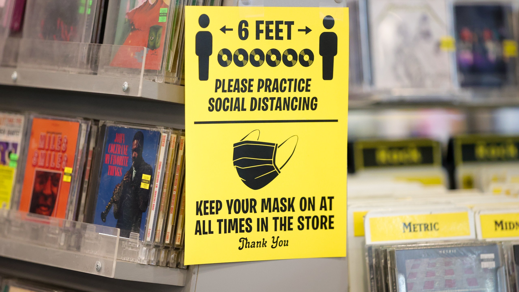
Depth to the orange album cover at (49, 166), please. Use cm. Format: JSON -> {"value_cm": 55.6}
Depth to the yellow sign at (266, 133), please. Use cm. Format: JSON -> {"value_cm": 50.5}
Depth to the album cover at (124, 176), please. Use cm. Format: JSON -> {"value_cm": 52.1}
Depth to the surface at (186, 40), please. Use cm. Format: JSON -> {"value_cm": 48.8}
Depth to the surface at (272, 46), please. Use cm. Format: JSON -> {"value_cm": 50.1}
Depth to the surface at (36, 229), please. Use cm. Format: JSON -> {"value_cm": 53.0}
